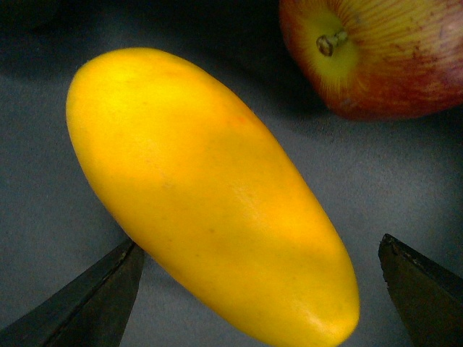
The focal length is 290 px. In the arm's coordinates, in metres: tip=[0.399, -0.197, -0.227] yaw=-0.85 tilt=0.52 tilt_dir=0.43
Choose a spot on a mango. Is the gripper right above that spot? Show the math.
Mango: pixel (210, 196)
Where the gripper would land: (254, 241)
Error right in the image ≈ -0.017 m
Error up in the image ≈ 0.018 m
Image right, in the arm's axes = (cos(yaw), sin(yaw)) = (cos(-0.85), sin(-0.85)) = (0.660, -0.751)
Image up, in the arm's axes = (-sin(yaw), cos(yaw)) = (0.751, 0.660)
Move = error right × image right + error up × image up = -0.017 × (0.660, -0.751) + 0.018 × (0.751, 0.660) = (0.002, 0.025) m
Goal = tip + move = (0.399, -0.197) + (0.002, 0.025) = (0.401, -0.172) m
Length of the move = √(0.002² + 0.025²) = 0.025 m
Lined up (within 0.02 m)? 0.025 ≥ 0.02, so no
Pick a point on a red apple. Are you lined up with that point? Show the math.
Red apple: pixel (376, 57)
Where the gripper would land: (254, 241)
Error right in the image ≈ 0.026 m
Error up in the image ≈ 0.056 m
Image right, in the arm's axes = (cos(yaw), sin(yaw)) = (cos(-0.85), sin(-0.85)) = (0.660, -0.751)
Image up, in the arm's axes = (-sin(yaw), cos(yaw)) = (0.751, 0.660)
Move = error right × image right + error up × image up = 0.026 × (0.660, -0.751) + 0.056 × (0.751, 0.660) = (0.059, 0.017) m
Goal = tip + move = (0.399, -0.197) + (0.059, 0.017) = (0.458, -0.180) m
Length of the move = √(0.059² + 0.017²) = 0.061 m
Lined up (within 0.02 m)? 0.061 ≥ 0.02, so no
